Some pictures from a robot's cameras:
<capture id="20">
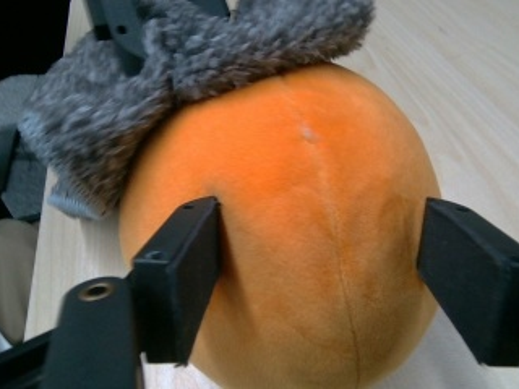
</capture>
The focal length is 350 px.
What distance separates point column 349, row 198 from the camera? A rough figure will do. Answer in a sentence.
Point column 349, row 198 appears at a camera distance of 97 mm.
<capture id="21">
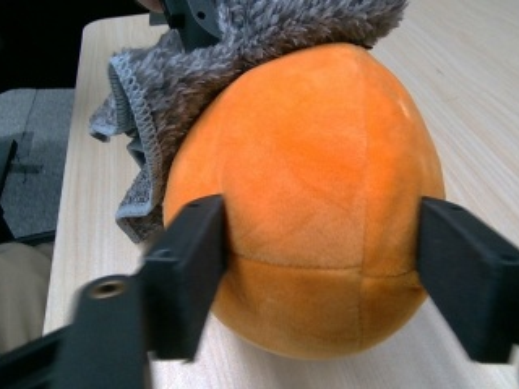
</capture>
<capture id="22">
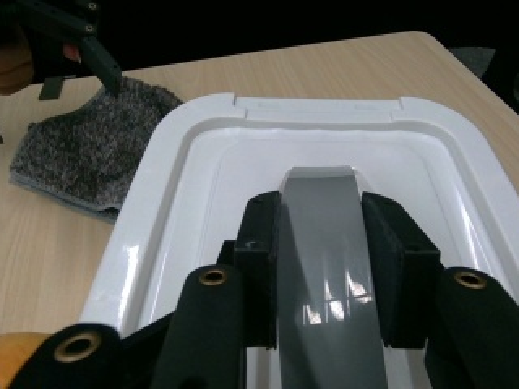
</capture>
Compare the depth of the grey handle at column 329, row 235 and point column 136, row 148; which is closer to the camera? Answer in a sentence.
Checking the grey handle at column 329, row 235 against point column 136, row 148, the one with less depth is the grey handle at column 329, row 235.
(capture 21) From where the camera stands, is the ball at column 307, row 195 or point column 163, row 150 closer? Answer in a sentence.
Between the ball at column 307, row 195 and point column 163, row 150, the one more in the foreground is the ball at column 307, row 195.
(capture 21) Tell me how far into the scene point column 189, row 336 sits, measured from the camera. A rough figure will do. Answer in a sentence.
The scene depth at point column 189, row 336 is 69 mm.
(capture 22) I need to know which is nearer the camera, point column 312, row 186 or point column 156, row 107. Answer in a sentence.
Of the two, point column 312, row 186 and point column 156, row 107, the one nearest the camera is point column 312, row 186.
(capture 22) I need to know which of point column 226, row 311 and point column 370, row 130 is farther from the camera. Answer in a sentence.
Comparing how far point column 226, row 311 and point column 370, row 130 are from the camera, the farther is point column 370, row 130.
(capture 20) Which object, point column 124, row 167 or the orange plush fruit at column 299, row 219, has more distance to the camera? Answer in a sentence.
Checking point column 124, row 167 against the orange plush fruit at column 299, row 219, the farther from the camera turns out to be point column 124, row 167.
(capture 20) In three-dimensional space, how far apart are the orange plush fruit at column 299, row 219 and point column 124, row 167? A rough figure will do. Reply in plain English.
Straight-line distance, the orange plush fruit at column 299, row 219 to point column 124, row 167: 70 mm.
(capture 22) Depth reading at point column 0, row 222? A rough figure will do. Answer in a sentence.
The scene depth at point column 0, row 222 is 320 mm.
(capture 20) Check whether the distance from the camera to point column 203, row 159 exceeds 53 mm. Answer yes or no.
yes
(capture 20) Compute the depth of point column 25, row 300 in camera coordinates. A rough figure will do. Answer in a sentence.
The scene depth at point column 25, row 300 is 274 mm.
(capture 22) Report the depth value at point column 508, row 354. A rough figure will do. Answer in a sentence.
By my estimate, point column 508, row 354 is 47 mm from the camera.
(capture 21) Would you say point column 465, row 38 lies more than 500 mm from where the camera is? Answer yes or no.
no
